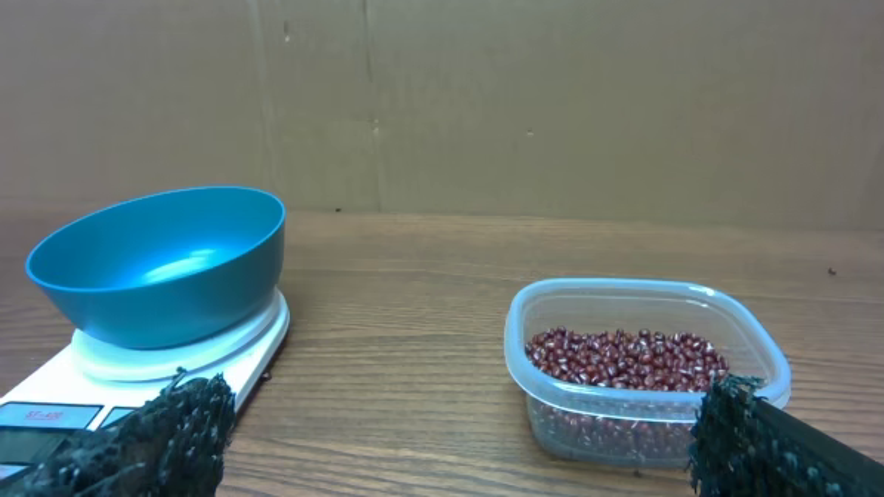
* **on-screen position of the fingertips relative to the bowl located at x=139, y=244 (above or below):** below
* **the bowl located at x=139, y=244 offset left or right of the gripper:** left: 28.2 cm
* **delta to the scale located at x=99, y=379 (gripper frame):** left: 25.0 cm, down: 15.4 cm, forward: 17.6 cm
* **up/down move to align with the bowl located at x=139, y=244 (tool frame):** down: 11.0 cm
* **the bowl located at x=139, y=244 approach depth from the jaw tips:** 28.9 cm
